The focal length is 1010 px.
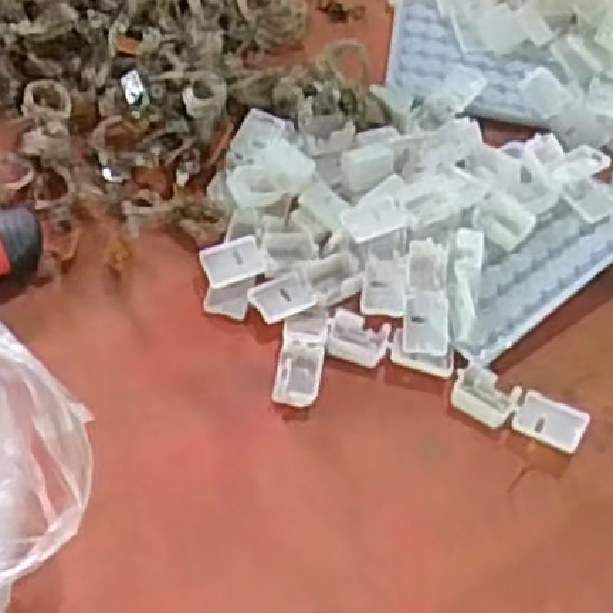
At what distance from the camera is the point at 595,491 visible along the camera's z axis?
42.3cm

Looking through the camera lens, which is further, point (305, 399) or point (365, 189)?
point (365, 189)

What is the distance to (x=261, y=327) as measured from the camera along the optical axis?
0.449 metres

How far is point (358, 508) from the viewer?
1.313 ft

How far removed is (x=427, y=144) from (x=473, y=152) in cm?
2.3

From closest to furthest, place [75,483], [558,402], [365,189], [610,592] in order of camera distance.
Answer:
[75,483]
[610,592]
[558,402]
[365,189]

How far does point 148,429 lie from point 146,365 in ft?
0.106

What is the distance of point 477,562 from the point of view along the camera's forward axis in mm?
394

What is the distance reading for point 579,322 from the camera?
18.83 inches

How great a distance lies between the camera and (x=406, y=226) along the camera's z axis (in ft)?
1.565

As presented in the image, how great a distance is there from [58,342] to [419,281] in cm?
16.4

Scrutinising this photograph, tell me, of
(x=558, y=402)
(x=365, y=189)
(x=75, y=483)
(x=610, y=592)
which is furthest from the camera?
(x=365, y=189)

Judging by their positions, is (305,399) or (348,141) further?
(348,141)

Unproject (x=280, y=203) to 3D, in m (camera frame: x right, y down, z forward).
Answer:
(-0.013, -0.049, 0.486)

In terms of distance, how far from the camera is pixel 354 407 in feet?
1.408

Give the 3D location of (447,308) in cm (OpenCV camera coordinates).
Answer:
(6.2, 0.1, 45.2)

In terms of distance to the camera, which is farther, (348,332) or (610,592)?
(348,332)

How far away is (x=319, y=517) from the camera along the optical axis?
1.298ft

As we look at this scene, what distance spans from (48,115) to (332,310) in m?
0.173

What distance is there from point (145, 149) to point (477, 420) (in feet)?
0.667

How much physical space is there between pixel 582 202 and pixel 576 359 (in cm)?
8.4

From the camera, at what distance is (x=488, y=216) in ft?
1.591

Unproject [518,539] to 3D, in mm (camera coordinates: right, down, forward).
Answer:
(83, 91, 403)
